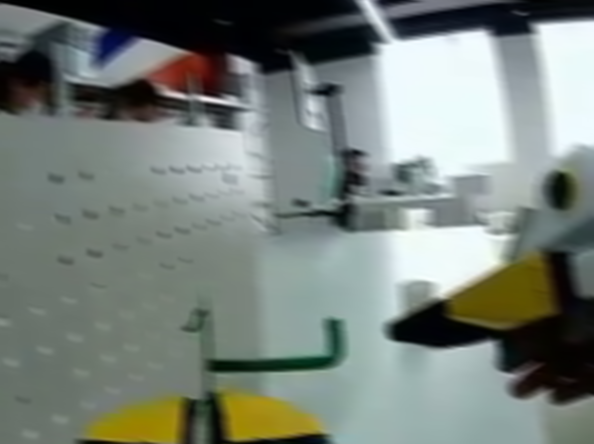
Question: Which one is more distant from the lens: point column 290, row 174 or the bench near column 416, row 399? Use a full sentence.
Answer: Of point column 290, row 174 and the bench near column 416, row 399, the one farther from the camera is point column 290, row 174.

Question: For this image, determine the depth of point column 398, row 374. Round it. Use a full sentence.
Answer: The depth of point column 398, row 374 is 0.6 m.

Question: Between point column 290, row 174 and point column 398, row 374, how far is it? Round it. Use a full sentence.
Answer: The real-world distance between point column 398, row 374 and point column 290, row 174 is approximately 4.9 m.

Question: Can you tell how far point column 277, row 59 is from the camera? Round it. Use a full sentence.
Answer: The distance from the camera to point column 277, row 59 comes out to 5.4 m.

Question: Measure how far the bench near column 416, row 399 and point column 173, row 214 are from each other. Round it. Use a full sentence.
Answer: The direct distance between the bench near column 416, row 399 and point column 173, row 214 works out to 0.4 m.

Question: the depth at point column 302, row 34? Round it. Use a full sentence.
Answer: From where the picture was taken, point column 302, row 34 is about 5.5 m away.

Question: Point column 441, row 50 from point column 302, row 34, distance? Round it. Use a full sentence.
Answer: As the crow flies, point column 441, row 50 to point column 302, row 34 is 1.9 m.

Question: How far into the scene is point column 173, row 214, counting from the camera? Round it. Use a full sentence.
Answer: The range from the camera to point column 173, row 214 is 0.4 m.

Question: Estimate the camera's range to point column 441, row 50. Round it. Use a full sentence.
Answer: From the viewpoint of this photo, point column 441, row 50 is 5.3 m away.

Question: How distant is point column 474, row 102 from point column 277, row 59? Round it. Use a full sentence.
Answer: Measured point to point, point column 277, row 59 and point column 474, row 102 are 2.7 m apart.

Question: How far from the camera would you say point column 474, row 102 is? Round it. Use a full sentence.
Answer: The range from the camera to point column 474, row 102 is 5.3 m.

